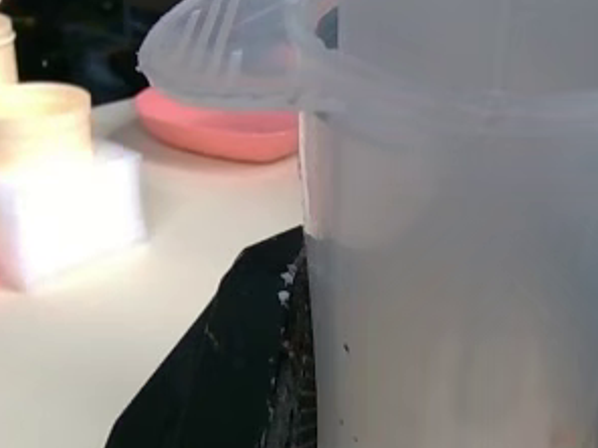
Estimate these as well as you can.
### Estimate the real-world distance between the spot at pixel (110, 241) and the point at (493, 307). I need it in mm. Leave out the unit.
399

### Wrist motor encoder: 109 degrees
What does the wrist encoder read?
109 degrees

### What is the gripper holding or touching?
A dark part that may be the gripper appears to be against the translucent plastic container, but it isn't clear whether it is holding it.

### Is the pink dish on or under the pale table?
On

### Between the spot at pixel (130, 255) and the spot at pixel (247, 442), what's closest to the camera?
spot at pixel (247, 442)

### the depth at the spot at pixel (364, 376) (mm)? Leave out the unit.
78

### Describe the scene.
A large translucent plastic container with a slotted piece at its rim fills the right side of the view, close to the camera. Behind it is a pale tabletop with a pink dish and some brightly lit, pale objects on the left. A dark, angular shape juts out beside the container at the bottom, and the background at the top left is dark.

